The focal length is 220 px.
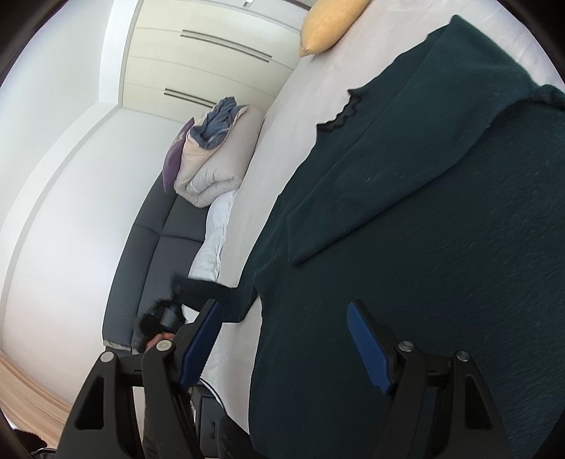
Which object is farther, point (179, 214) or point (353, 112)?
point (179, 214)

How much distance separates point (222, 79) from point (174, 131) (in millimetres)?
887

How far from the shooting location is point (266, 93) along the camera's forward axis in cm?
217.7

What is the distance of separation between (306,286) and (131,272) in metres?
1.44

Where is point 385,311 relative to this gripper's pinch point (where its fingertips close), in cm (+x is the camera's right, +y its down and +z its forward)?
(7.6, 1.8, 1.8)

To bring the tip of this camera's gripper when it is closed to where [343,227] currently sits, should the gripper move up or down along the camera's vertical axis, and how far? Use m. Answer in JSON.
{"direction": "up", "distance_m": 0.050}

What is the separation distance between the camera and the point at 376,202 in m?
0.19

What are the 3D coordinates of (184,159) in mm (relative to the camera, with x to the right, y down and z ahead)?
(-643, -519, 1218)

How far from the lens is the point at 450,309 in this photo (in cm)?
10.0

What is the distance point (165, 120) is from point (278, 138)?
246.6 cm

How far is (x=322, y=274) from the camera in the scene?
0.788 feet

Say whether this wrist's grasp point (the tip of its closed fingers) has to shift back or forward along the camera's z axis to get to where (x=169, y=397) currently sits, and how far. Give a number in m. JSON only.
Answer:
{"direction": "back", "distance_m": 0.084}

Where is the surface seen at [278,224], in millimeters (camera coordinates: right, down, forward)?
(-11, -30, 407)

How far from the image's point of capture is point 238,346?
419 millimetres

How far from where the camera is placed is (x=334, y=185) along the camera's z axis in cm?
26.9

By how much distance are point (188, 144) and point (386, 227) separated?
1.31m

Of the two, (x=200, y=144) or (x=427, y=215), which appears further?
(x=200, y=144)

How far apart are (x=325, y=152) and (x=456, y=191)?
0.793 ft

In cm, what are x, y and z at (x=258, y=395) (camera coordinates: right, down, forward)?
(-4.0, 23.5, 26.7)

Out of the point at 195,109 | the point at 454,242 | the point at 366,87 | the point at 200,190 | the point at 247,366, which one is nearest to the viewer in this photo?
the point at 454,242

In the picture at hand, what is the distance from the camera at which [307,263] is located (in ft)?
0.91

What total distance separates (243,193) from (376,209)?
36.10 inches

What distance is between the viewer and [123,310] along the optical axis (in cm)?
108.7

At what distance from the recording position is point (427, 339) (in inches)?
4.21

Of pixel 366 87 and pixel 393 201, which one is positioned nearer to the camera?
pixel 393 201

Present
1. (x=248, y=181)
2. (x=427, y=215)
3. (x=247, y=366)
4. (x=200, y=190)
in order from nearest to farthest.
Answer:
(x=427, y=215) → (x=247, y=366) → (x=248, y=181) → (x=200, y=190)

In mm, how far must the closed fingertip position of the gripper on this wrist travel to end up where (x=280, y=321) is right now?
178
